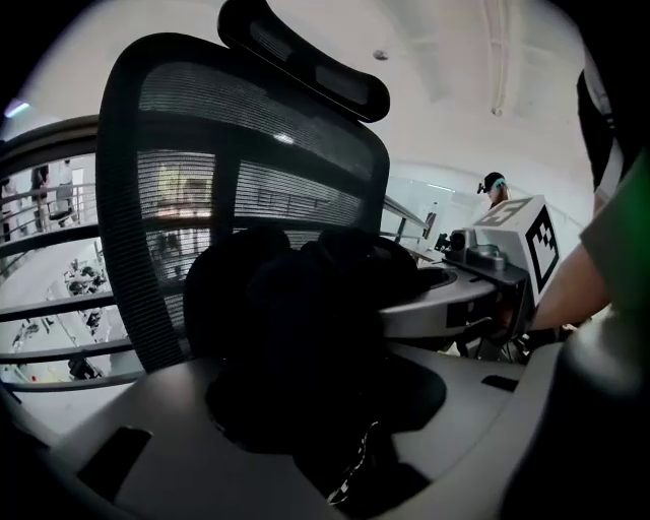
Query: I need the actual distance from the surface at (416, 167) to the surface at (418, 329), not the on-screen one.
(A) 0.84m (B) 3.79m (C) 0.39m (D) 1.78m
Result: (B)
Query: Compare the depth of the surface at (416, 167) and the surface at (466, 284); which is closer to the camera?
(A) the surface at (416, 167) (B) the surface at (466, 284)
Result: (B)
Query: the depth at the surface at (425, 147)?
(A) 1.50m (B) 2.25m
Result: (B)
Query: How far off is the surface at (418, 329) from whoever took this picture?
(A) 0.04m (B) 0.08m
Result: (B)
